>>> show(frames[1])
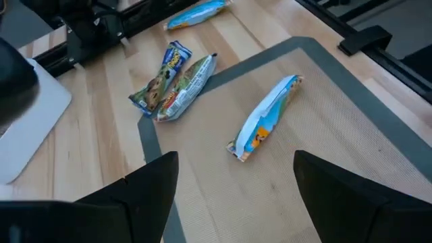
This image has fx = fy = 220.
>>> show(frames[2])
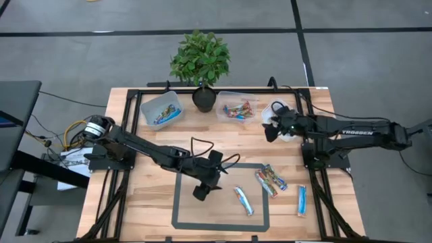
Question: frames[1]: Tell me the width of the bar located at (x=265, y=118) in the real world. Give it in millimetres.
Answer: 33 mm

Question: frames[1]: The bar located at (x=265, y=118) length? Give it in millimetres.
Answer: 127 mm

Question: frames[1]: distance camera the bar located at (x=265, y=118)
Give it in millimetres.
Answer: 263 mm

